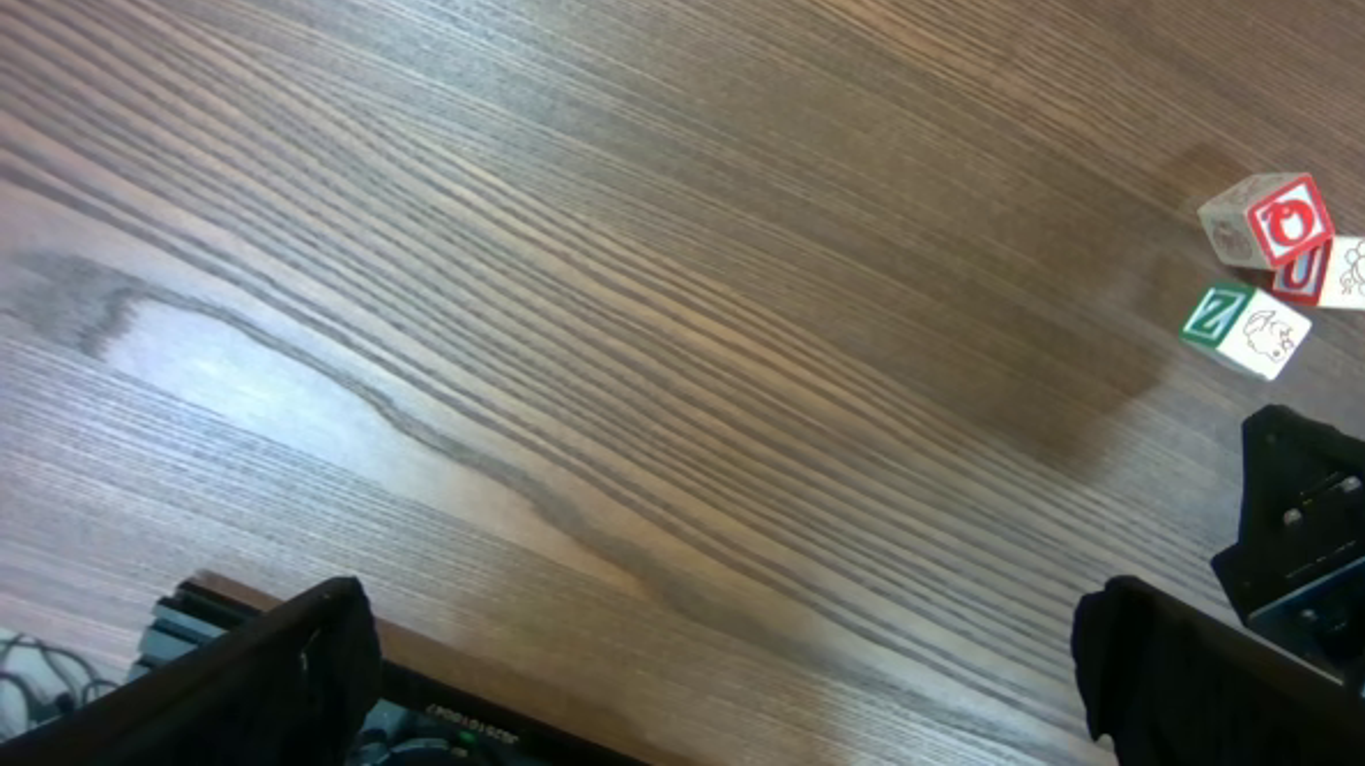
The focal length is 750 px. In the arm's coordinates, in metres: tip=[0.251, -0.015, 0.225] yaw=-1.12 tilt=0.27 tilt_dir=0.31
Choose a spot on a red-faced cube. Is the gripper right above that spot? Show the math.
Red-faced cube: pixel (1267, 221)
Where the gripper would land: (716, 328)
Error right in the image ≈ 0.223 m
Error up in the image ≈ 0.050 m
Image right, in the arm's axes = (cos(yaw), sin(yaw)) = (cos(-1.12), sin(-1.12)) = (0.436, -0.900)
Image up, in the arm's axes = (-sin(yaw), cos(yaw)) = (0.900, 0.436)
Move = error right × image right + error up × image up = 0.223 × (0.436, -0.900) + 0.050 × (0.900, 0.436) = (0.142, -0.179) m
New position = tip + move = (0.251, -0.015) + (0.142, -0.179) = (0.393, -0.194) m
Distance to move = √(0.142² + (-0.179)²) = 0.228 m
Lined up (within 0.02 m)? 0.228 ≥ 0.02, so no
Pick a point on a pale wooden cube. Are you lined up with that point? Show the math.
Pale wooden cube: pixel (1239, 327)
Where the gripper would land: (716, 328)
Error right in the image ≈ 0.217 m
Error up in the image ≈ 0.006 m
Image right, in the arm's axes = (cos(yaw), sin(yaw)) = (cos(-1.12), sin(-1.12)) = (0.436, -0.900)
Image up, in the arm's axes = (-sin(yaw), cos(yaw)) = (0.900, 0.436)
Move = error right × image right + error up × image up = 0.217 × (0.436, -0.900) + 0.006 × (0.900, 0.436) = (0.100, -0.193) m
New position = tip + move = (0.251, -0.015) + (0.100, -0.193) = (0.351, -0.208) m
Distance to move = √(0.100² + (-0.193)²) = 0.217 m
Lined up (within 0.02 m)? 0.217 ≥ 0.02, so no
